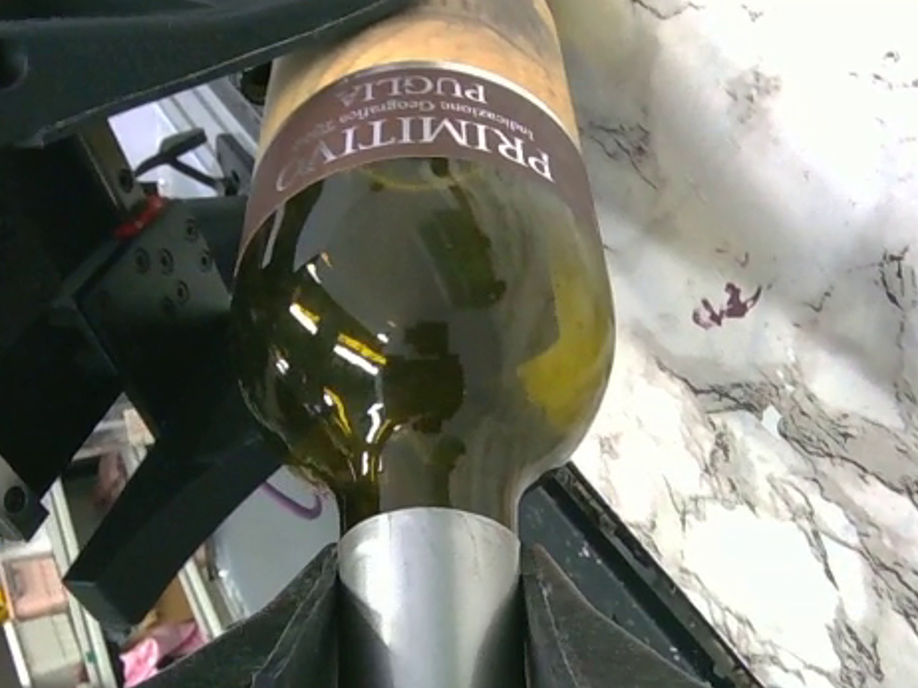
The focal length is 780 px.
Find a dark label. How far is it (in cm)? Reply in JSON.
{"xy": [398, 112], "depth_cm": 13.4}
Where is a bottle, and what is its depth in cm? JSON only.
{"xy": [424, 301], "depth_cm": 12.1}
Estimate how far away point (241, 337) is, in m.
0.138
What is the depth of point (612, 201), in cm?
24.7
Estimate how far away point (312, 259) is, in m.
0.126
